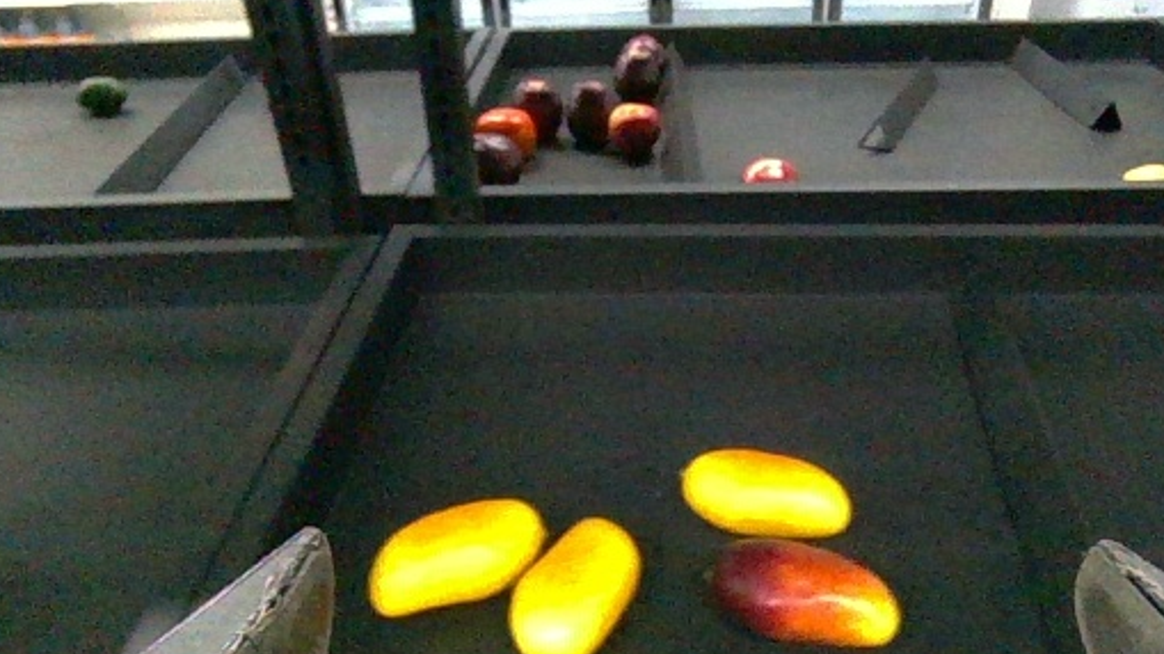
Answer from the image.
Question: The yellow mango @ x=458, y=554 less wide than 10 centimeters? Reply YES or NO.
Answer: YES

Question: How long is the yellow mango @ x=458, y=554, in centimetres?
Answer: 11.6

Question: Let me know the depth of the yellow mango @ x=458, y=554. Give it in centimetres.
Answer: 59.3

